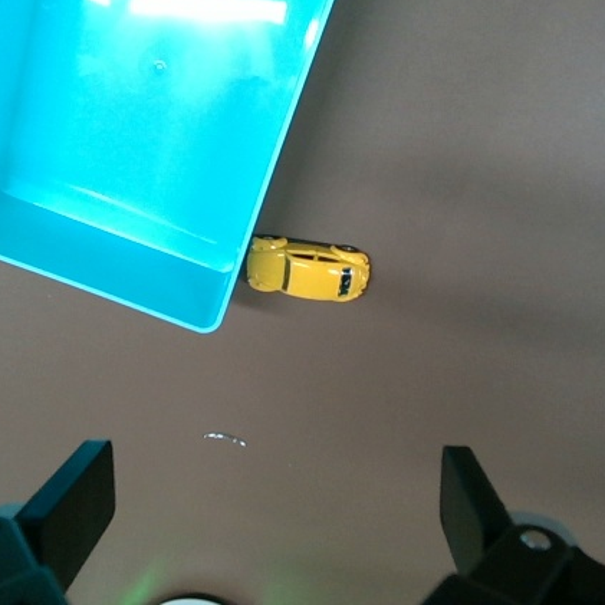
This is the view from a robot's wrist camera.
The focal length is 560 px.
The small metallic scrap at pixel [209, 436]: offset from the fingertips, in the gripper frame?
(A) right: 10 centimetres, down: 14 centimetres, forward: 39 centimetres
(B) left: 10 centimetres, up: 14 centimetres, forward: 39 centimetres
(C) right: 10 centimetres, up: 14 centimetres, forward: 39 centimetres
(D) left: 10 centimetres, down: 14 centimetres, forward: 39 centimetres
(D) left: 10 centimetres, down: 14 centimetres, forward: 39 centimetres
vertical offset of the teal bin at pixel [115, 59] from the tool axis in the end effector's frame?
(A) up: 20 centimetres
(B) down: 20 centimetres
(A) up: 20 centimetres
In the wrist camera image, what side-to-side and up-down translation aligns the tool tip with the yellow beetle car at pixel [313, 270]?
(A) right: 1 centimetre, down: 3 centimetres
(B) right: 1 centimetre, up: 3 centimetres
(B) right: 1 centimetre, up: 3 centimetres
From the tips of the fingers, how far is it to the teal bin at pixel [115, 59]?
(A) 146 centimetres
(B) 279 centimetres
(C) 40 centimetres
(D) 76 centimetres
(C) 40 centimetres
